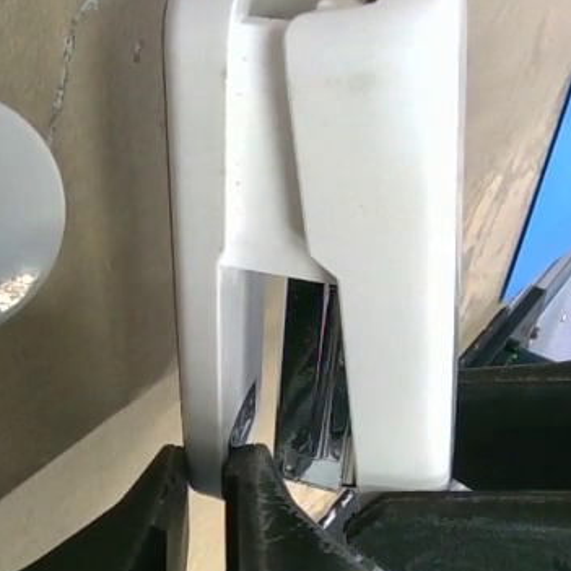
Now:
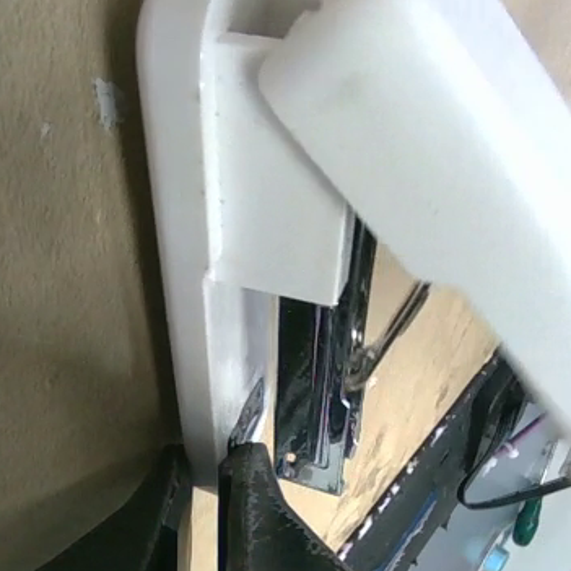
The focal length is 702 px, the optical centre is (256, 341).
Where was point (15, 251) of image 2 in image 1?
[105, 139]
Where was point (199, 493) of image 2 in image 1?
moved
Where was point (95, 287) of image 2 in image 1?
[152, 189]
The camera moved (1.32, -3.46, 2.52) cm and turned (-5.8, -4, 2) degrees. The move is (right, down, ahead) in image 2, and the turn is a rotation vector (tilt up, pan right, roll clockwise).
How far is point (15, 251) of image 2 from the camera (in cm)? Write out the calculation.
Same point in image 1: (105, 139)
Lens distortion: small
Without the rotation = (105, 139) rotated by (5.8, 4, -2) degrees = (143, 67)
Disparity in y = 67 - 251 = -184 px
Pixels from centre = 67 - 341 = -274 px
Depth = (focal length * move down - pixels from centre * move ahead) / disparity = (702 * (-3.46) - (-274) * 2.52) / (-184) = (-2428.92 - (-690.48)) / (-184) = -1738.44 / (-184) = 9.4 cm
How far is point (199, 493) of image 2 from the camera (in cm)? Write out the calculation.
Same point in image 1: it moved, so can't triangulate
Depth ~ 11.1 cm
